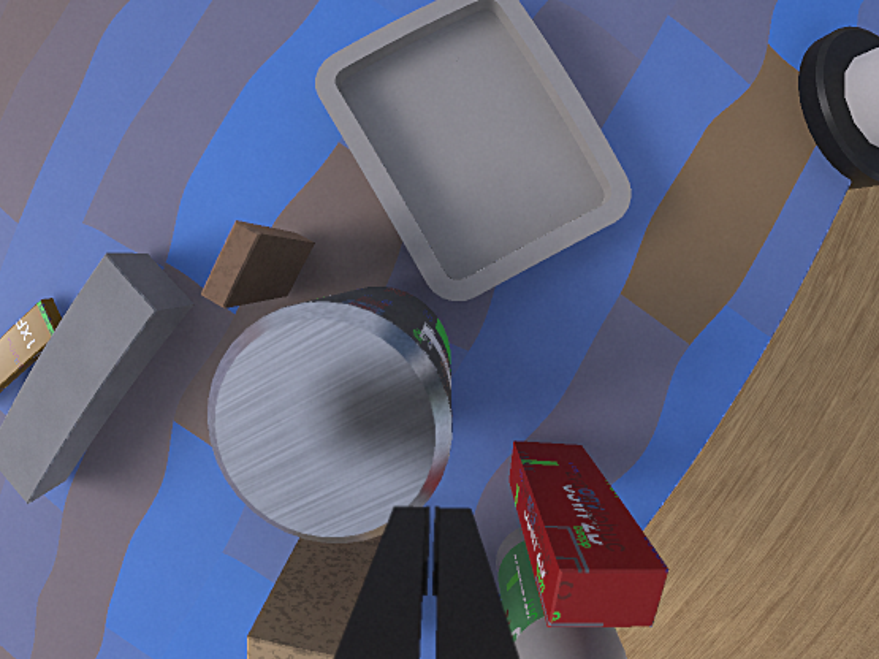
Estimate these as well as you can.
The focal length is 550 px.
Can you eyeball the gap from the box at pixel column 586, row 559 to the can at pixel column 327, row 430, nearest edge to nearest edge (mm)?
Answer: approx. 42 millimetres
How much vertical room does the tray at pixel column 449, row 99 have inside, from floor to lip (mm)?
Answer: approx. 12 millimetres
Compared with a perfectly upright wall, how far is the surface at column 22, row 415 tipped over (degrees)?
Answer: approx. 90°
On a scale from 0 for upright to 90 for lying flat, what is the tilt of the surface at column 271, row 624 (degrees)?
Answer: approx. 0°
